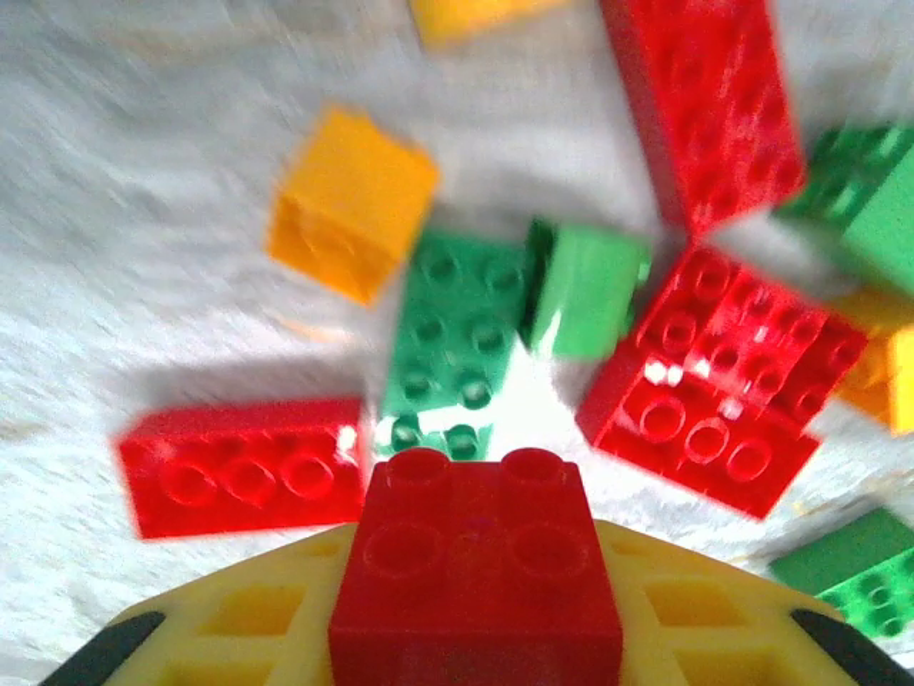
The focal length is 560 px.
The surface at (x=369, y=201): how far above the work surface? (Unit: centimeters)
2.6 centimeters
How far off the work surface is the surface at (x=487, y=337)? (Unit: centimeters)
2.0 centimeters
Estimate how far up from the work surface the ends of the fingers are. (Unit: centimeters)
8.2 centimeters
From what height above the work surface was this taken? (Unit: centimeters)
15.8 centimeters
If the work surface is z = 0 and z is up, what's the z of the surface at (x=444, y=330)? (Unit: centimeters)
2.3 centimeters
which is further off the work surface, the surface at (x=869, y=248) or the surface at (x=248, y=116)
the surface at (x=869, y=248)
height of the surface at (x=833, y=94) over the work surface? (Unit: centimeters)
0.0 centimeters
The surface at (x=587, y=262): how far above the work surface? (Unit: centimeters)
3.0 centimeters
